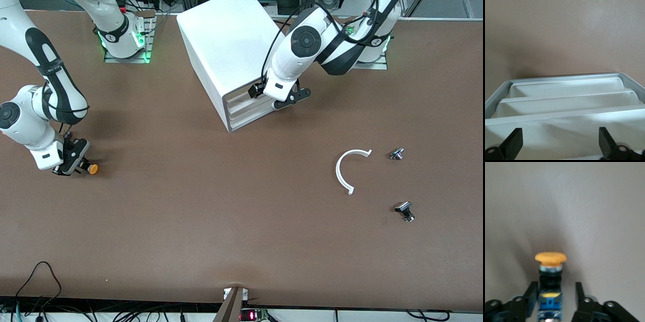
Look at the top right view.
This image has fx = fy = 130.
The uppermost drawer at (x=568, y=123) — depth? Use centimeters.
In this image, the depth of the uppermost drawer at (x=568, y=123) is roughly 17.9 cm.
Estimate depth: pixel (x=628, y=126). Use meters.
Pixel (x=628, y=126) appears at a camera distance of 0.186 m.
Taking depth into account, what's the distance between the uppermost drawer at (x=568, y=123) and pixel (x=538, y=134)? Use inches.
Measured in 3D, the distance from the uppermost drawer at (x=568, y=123) to pixel (x=538, y=134) is 1.8 in.
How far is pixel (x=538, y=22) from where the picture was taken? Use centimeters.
Measured from the camera, pixel (x=538, y=22) is 27.1 cm away.
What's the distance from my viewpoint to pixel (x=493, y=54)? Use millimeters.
Relative to the camera, pixel (x=493, y=54) sits at a depth of 295 mm.
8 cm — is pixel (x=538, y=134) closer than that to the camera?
no
